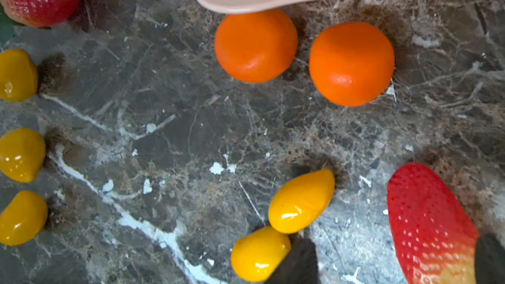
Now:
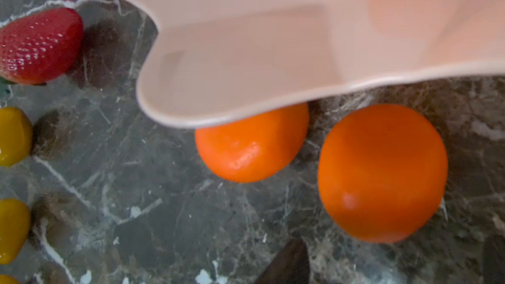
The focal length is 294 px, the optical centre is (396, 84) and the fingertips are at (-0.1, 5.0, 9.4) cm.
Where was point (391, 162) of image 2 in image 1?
[357, 52]
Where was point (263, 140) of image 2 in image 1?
[267, 51]
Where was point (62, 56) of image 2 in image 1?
[69, 2]
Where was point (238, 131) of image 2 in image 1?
[249, 42]
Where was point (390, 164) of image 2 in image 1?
[356, 54]
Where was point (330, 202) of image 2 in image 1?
[320, 80]
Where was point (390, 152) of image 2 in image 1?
[357, 47]
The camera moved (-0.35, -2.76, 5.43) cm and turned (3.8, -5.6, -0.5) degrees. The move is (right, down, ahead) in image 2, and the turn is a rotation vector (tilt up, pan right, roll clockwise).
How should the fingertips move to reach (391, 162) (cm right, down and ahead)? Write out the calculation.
Match in image 1: (357, 52)
Lens distortion: small, but non-square pixels can throw off triangulation
Depth by eye ≈ 9.1 cm
Right of the camera ≈ -0.2 cm
Down from the camera ≈ 2.2 cm
From the fingertips = (right, down, depth) − fingertips = (-0.2, 2.2, 9.1) − (-0.1, 5.0, 9.4) = (-0.1, -2.8, -0.3) cm
Between the fingers? no
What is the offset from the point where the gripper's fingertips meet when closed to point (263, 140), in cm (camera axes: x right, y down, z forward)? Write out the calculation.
Match in image 1: (267, 51)
Lens distortion: small
Without the rotation = (267, 51) rotated by (-3.8, 5.6, 0.5) degrees = (301, 71)
Disparity in y = 71 − 140 = -69 px
Pixels from centre = 71 − 84 = -13 px
Depth = (focal length × move down − pixels from centre × move ahead) / disparity = (294 × (-2.76) − (-13) × 5.43) / (-69) = (-811.44 − (-70.59)) / (-69) = -740.85 / (-69) = 10.7 cm
Right of the camera ≈ -4.9 cm
Down from the camera ≈ 1.9 cm
From the fingertips = (right, down, depth) − fingertips = (-4.9, 1.9, 10.7) − (-0.1, 5.0, 9.4) = (-4.8, -3.1, 1.3) cm
Between the fingers? no
